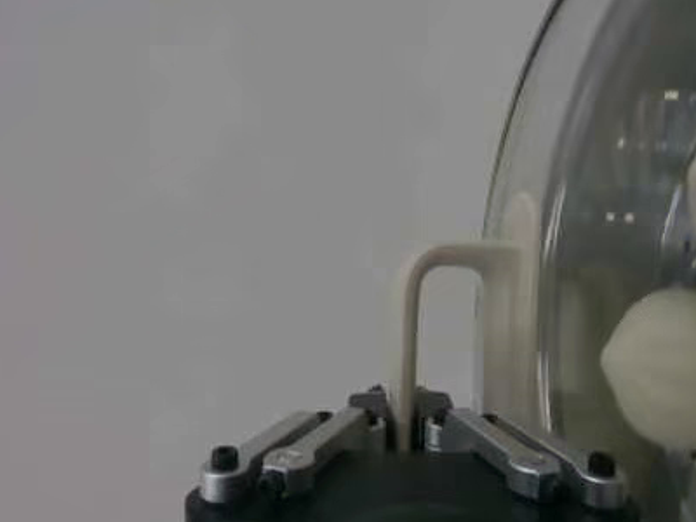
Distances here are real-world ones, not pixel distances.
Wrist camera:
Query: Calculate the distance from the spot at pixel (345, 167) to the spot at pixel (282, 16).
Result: 15.0 cm
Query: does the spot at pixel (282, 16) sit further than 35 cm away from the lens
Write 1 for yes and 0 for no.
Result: 1
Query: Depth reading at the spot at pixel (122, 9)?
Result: 52.0 cm
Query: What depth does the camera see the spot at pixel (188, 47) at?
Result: 52.2 cm
